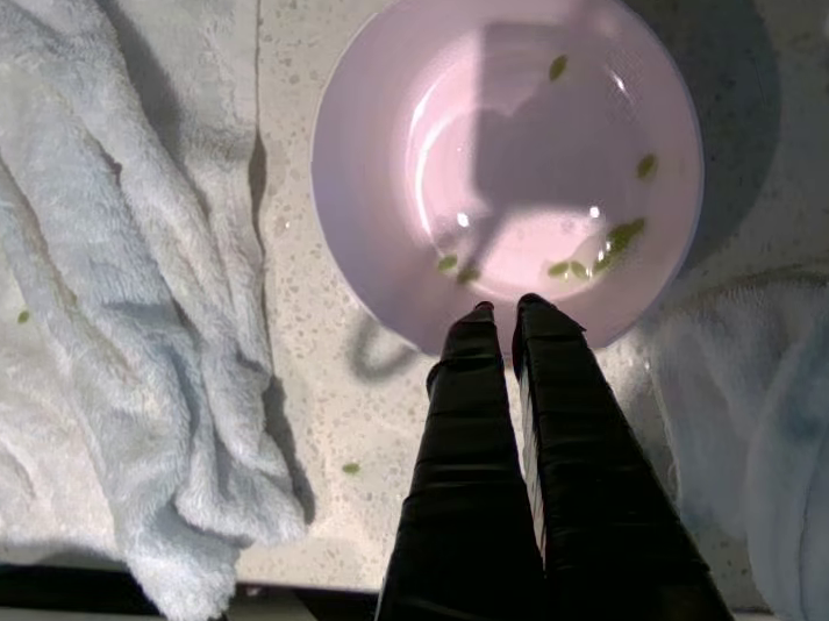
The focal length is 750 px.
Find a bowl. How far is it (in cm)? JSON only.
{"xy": [504, 136], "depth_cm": 26.0}
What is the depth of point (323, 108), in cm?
23.0
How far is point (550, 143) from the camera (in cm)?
25.6
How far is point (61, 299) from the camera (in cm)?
29.1
